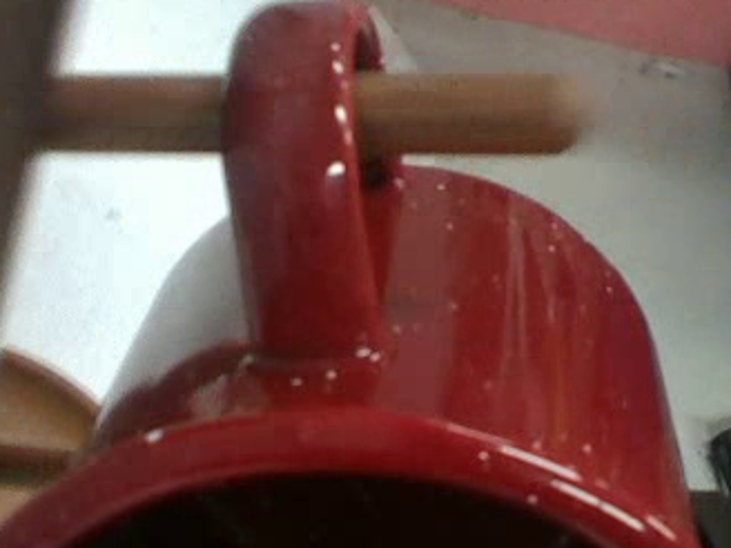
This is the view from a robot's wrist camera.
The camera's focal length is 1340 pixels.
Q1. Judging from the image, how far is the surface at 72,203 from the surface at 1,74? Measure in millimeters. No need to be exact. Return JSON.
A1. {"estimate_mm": 318}

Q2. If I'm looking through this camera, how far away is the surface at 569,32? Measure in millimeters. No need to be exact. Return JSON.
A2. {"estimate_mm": 1309}

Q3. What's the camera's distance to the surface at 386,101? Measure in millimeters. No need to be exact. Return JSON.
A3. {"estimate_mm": 147}

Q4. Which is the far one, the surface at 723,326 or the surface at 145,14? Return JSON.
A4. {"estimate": "surface at 723,326"}

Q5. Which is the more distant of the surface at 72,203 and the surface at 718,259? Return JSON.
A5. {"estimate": "surface at 718,259"}

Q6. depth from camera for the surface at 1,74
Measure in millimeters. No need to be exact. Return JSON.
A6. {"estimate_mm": 144}

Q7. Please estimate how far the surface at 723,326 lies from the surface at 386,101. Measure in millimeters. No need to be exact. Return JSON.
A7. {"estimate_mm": 1124}

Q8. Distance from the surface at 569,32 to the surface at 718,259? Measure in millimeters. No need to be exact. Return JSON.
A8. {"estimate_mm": 266}

